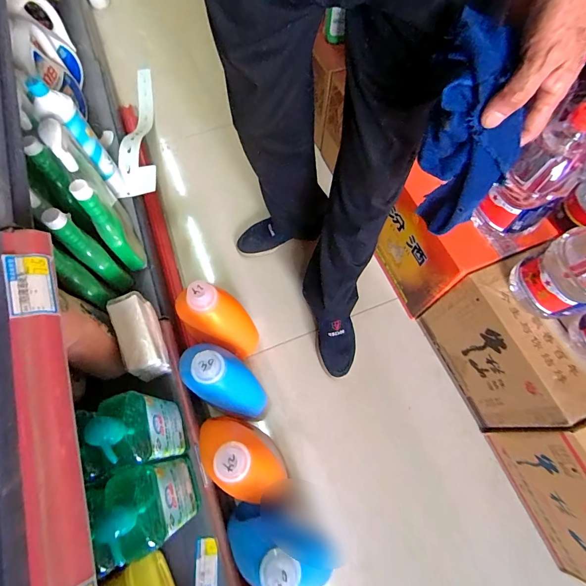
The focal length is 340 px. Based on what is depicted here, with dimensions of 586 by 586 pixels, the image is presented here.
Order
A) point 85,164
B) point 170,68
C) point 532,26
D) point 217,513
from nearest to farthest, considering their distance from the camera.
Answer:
point 532,26
point 217,513
point 85,164
point 170,68

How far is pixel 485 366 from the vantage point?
69.5cm

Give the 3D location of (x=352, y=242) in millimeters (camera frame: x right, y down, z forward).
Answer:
(113, -96, 644)

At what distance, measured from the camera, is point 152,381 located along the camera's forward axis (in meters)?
0.64

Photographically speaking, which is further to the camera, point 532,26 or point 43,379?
point 43,379

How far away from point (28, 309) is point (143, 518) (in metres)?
0.28

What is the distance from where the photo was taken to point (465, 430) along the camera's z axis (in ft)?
2.59

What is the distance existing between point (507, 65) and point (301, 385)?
2.351 feet

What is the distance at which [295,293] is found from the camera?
945mm

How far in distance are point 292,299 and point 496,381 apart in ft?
1.67

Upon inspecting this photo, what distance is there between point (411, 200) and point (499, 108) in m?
0.45

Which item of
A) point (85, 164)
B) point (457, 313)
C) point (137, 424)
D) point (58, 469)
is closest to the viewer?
point (58, 469)

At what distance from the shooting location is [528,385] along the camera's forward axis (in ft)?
1.99

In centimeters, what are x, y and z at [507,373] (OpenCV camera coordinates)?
(40.4, 15.2, 63.3)

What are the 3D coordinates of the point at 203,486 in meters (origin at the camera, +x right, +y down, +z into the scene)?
(-0.157, 0.340, 0.593)

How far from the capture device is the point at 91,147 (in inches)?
28.08

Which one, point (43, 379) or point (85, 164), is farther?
point (85, 164)

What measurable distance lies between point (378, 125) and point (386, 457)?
2.365 ft

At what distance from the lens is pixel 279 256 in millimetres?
990

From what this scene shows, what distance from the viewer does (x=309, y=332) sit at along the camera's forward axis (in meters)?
0.89

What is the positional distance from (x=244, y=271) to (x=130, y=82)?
2165mm

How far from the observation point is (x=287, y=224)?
89.9cm

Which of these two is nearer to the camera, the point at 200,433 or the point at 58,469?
the point at 58,469
